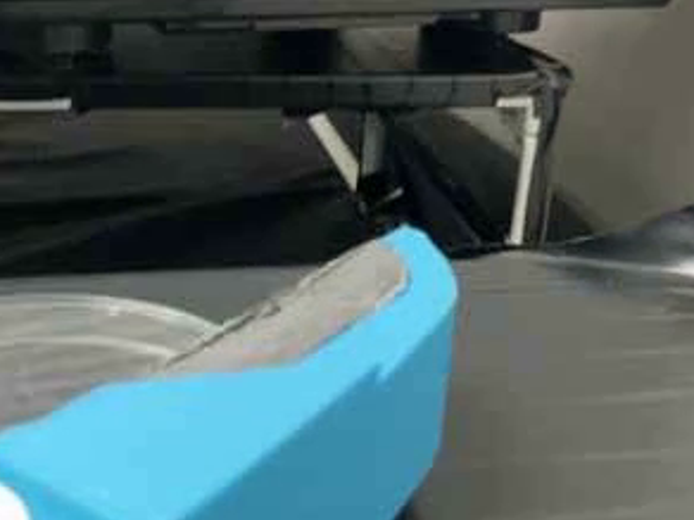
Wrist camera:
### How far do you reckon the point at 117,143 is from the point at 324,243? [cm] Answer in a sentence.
A straight line from the point at 117,143 to the point at 324,243 would be 24.4 cm long.

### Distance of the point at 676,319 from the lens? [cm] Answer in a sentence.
The distance between the lens and the point at 676,319 is 23.2 cm.

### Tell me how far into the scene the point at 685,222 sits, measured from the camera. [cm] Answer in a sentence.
The point at 685,222 lies at roughly 25.1 cm from the camera.

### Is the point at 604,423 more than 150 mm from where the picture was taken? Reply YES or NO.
YES

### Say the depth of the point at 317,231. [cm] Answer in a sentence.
The estimated depth of the point at 317,231 from the camera is 71.3 cm.

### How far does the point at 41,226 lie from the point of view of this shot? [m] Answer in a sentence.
Relative to the camera, the point at 41,226 sits at a depth of 0.698 m.

